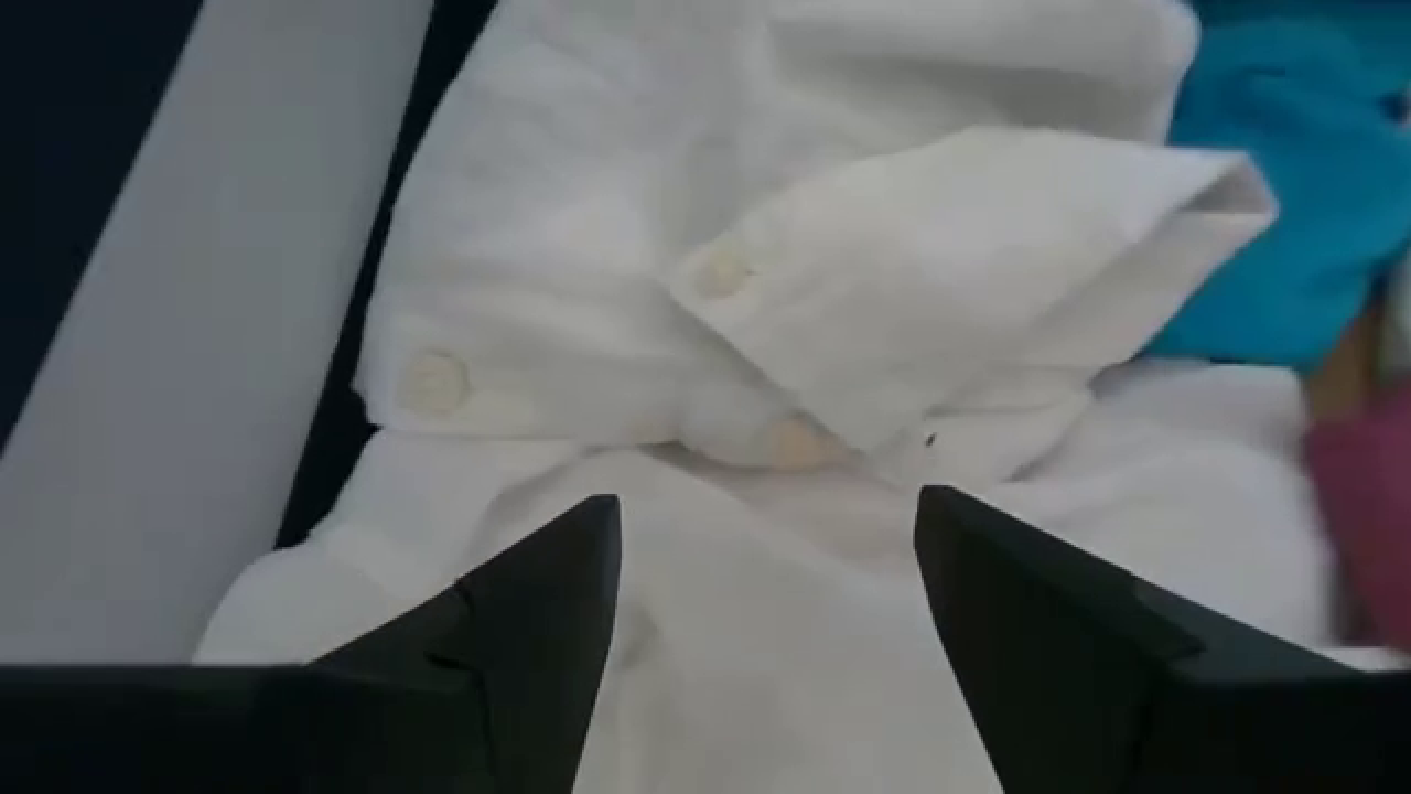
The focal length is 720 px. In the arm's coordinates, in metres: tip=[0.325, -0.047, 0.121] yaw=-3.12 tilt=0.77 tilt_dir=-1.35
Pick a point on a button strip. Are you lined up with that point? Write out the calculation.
Button strip: pixel (728, 276)
Going straight down, the gripper lands at: (803, 579)
Error right in the image: about -0.010 m
Error up in the image: about 0.056 m
Image right, in the arm's axes = (cos(yaw), sin(yaw)) = (cos(-3.12), sin(-3.12)) = (-1.000, -0.022)
Image up, in the arm's axes = (-sin(yaw), cos(yaw)) = (0.022, -1.000)
Move = error right * image right + error up * image up = -0.010 * (-1.000, -0.022) + 0.056 * (0.022, -1.000) = (0.011, -0.056) m
Goal = tip + move = (0.325, -0.047) + (0.011, -0.056) = (0.336, -0.103) m
Distance to move = sqrt(0.011^2 + (-0.056)^2) = 0.057 m
Lined up (within 0.02 m)? 0.057 >= 0.02, so no
